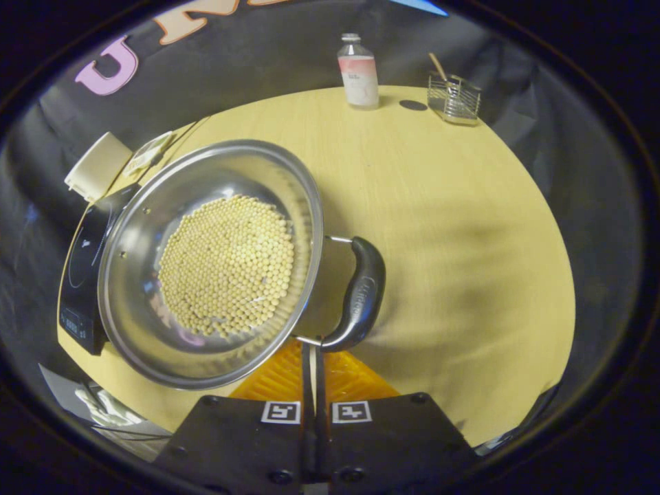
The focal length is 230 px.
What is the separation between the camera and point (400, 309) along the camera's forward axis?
183 millimetres

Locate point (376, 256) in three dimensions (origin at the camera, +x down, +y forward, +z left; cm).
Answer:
(0.7, 13.8, -3.0)

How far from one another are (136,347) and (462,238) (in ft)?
1.226

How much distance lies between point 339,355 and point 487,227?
21.9 cm

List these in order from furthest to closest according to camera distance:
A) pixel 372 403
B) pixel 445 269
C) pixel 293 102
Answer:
pixel 293 102
pixel 445 269
pixel 372 403

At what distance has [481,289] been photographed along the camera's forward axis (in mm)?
178

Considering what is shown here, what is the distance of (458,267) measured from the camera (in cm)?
19.1

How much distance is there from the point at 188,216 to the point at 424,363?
33.5 centimetres

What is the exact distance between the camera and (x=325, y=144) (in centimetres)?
29.7

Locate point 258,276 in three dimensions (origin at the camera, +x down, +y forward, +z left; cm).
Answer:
(3.3, 20.9, 7.0)

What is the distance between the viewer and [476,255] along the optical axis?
7.62 inches

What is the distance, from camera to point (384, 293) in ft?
0.626

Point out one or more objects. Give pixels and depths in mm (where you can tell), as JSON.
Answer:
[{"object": "steel pot", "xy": [145, 227], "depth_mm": 224}, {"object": "black induction cooktop", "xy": [82, 267]}]

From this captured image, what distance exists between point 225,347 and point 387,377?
6.04 inches

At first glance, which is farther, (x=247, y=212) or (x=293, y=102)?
(x=293, y=102)

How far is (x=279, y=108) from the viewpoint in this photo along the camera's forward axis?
389mm

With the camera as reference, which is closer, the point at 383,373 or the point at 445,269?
the point at 383,373

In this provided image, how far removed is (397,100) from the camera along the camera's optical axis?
351 mm
